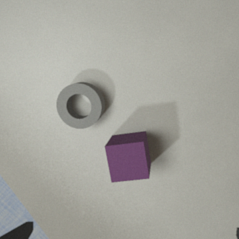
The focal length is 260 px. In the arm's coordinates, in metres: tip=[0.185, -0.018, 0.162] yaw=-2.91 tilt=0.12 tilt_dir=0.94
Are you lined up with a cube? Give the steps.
Cube: pixel (128, 156)
Going straight down, the gripper lands at: (152, 128)
Offset right in the picture ≈ -0.025 m
Offset up in the picture ≈ -0.023 m
Picture right, in the arm's axes = (cos(yaw), sin(yaw)) = (cos(-2.91), sin(-2.91)) = (-0.973, -0.230)
Picture up, in the arm's axes = (-sin(yaw), cos(yaw)) = (0.230, -0.973)
Move = offset right × picture right + offset up × picture up = -0.025 × (-0.973, -0.230) + (-0.023) × (0.230, -0.973) = (0.019, 0.028) m
Goal = tip + move = (0.185, -0.018) + (0.019, 0.028) = (0.204, 0.010) m
Distance to move = √(0.019² + 0.028²) = 0.034 m
Lined up (within 0.02 m)? 0.034 ≥ 0.02, so no
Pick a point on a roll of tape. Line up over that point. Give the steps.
Roll of tape: pixel (68, 108)
Going straight down, the gripper lands at: (152, 128)
Offset right in the picture ≈ -0.107 m
Offset up in the picture ≈ 0.025 m
Picture right, in the arm's axes = (cos(yaw), sin(yaw)) = (cos(-2.91), sin(-2.91)) = (-0.973, -0.230)
Picture up, in the arm's axes = (-sin(yaw), cos(yaw)) = (0.230, -0.973)
Move = offset right × picture right + offset up × picture up = -0.107 × (-0.973, -0.230) + 0.025 × (0.230, -0.973) = (0.110, 0.000) m
Goal = tip + move = (0.185, -0.018) + (0.110, 0.000) = (0.295, -0.018) m
Distance to move = √(0.110² + 0.000²) = 0.110 m
Already lined up (within 0.02 m)? 0.110 ≥ 0.02, so no
